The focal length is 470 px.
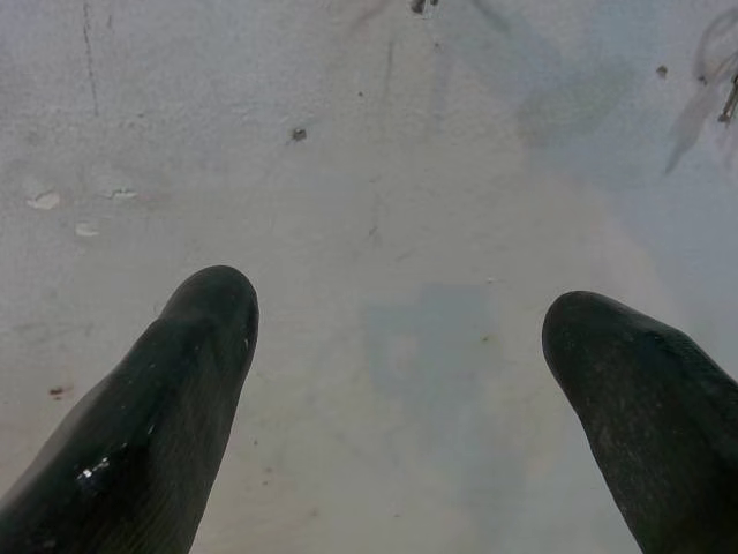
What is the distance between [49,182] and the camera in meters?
0.276

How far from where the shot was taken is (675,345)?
7.5 cm

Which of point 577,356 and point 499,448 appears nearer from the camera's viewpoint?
point 577,356

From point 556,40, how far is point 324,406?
0.336 meters

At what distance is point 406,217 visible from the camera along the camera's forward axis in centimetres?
34.2

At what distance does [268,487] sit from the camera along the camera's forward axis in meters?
0.458

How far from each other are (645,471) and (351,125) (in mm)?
266

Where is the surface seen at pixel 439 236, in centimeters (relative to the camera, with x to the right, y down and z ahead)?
(4.9, -3.2, 35.6)

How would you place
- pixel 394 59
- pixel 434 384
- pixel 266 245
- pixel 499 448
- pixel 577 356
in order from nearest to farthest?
1. pixel 577 356
2. pixel 394 59
3. pixel 266 245
4. pixel 434 384
5. pixel 499 448

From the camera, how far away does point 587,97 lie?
0.324m

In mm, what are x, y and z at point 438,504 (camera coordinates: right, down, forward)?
(72, 260, 535)

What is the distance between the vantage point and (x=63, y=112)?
259mm

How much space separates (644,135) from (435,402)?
11.23 inches

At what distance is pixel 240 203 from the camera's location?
0.308 metres

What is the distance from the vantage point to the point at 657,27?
12.20 inches

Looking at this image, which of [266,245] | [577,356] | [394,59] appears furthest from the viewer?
[266,245]

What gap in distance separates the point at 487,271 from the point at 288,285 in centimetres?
16.0

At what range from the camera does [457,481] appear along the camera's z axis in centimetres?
52.0

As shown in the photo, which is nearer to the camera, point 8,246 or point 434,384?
point 8,246

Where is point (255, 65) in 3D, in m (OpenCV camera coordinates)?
(-0.070, -0.123, 0.269)

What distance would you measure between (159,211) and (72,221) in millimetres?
52

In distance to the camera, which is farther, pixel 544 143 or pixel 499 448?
pixel 499 448

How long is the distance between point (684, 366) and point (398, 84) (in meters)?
0.260
